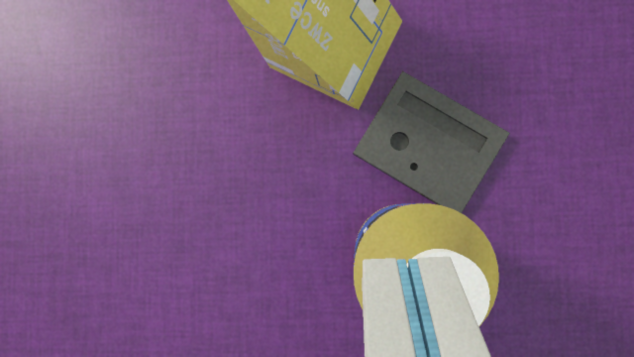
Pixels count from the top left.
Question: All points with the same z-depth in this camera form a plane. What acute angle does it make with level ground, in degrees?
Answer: about 5°

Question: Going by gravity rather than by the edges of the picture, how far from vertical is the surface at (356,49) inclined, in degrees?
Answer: about 26°

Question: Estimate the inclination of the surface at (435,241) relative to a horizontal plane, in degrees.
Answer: about 62°

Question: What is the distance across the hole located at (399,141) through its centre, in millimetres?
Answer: about 12 millimetres

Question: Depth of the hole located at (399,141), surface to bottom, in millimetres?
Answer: about 8 millimetres

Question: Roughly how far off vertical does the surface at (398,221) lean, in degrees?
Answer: about 28°

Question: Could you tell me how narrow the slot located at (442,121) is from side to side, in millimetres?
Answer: about 11 millimetres

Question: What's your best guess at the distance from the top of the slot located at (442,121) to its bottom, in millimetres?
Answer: about 4 millimetres

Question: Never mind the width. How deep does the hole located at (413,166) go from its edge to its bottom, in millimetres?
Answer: about 9 millimetres

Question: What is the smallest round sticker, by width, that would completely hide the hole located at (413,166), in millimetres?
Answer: about 5 millimetres

